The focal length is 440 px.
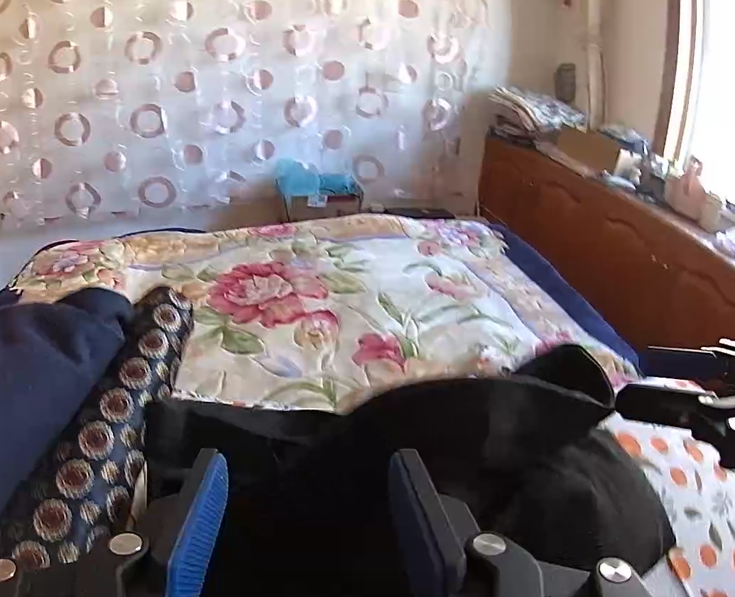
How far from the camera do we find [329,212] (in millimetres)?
1719

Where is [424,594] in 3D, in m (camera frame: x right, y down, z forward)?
(0.013, 0.055, 0.069)

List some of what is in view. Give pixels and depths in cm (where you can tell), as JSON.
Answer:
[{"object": "black garment", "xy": [319, 588]}, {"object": "floral quilt", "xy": [355, 318], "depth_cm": 88.4}, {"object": "wooden sideboard", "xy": [639, 254], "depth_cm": 131.1}, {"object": "dark medallion-patterned cloth", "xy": [106, 446], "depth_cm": 13.9}, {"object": "circle-patterned curtain", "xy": [213, 69], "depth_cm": 147.5}]

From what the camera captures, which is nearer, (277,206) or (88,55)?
(88,55)

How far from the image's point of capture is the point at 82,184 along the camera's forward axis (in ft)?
4.820

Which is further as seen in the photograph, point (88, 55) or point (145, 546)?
point (88, 55)

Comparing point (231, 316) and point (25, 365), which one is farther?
point (231, 316)

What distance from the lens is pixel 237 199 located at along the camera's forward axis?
1.769 metres

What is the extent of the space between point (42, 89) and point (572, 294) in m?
1.952

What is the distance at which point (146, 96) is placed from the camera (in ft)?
4.652

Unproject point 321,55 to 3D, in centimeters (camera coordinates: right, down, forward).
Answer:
(-15.3, -100.2, 159.4)

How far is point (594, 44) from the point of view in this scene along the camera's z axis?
1555mm

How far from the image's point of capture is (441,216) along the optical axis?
195.8 cm

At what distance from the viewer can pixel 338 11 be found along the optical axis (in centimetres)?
151.6

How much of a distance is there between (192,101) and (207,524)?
1.765 m

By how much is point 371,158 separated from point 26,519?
189.9cm

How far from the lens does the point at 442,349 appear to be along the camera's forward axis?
32.73 inches
